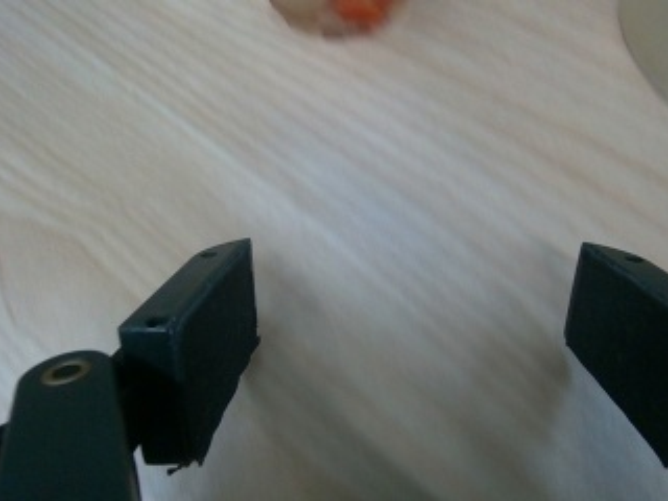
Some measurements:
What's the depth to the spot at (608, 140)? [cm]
13.0 cm.
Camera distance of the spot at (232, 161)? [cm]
13.1 cm.
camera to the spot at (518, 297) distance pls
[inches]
4.4 in.
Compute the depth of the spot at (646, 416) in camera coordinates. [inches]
2.7 in.
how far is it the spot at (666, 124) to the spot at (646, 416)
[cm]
10.5 cm.
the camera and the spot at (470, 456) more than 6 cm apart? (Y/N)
Y.
